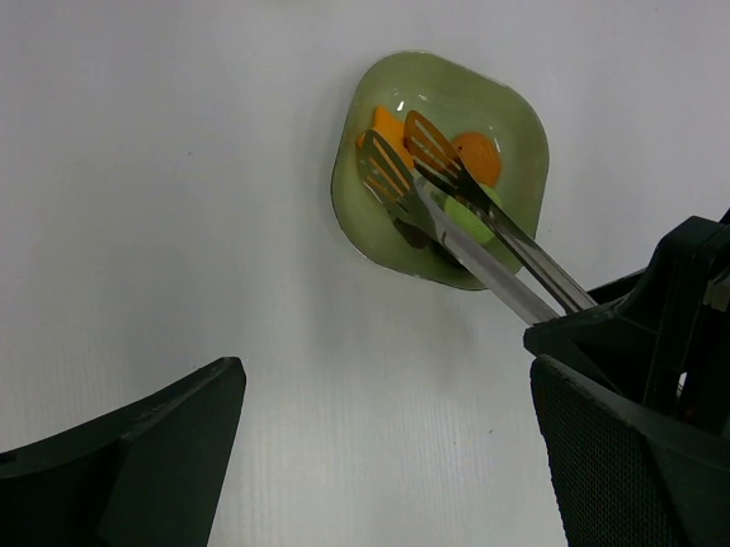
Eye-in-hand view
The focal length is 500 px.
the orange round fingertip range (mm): 240
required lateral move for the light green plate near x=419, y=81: right
